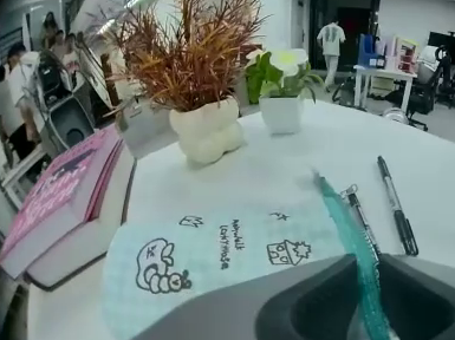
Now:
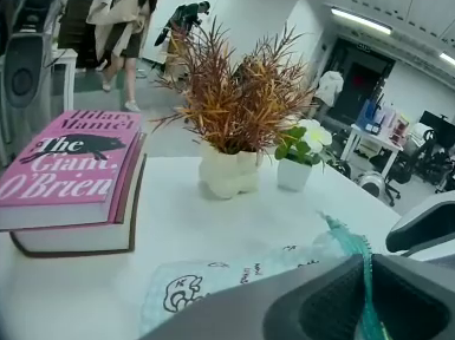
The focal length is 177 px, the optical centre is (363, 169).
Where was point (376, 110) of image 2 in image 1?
[375, 42]
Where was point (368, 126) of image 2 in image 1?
[371, 62]
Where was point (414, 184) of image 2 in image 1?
[439, 113]
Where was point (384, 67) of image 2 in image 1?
[371, 0]
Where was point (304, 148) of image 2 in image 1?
[276, 75]
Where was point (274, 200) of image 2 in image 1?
[268, 149]
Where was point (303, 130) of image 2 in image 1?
[267, 56]
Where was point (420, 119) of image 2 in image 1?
[427, 42]
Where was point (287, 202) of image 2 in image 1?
[283, 146]
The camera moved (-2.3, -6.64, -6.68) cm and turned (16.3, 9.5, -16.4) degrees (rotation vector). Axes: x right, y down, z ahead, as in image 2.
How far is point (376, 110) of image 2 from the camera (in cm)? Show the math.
In image 1: (375, 42)
Lens distortion: too large to triangulate
Depth ≈ 179.1 cm
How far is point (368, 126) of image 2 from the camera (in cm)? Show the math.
In image 1: (371, 62)
Lens distortion: too large to triangulate
Depth ≈ 172.5 cm
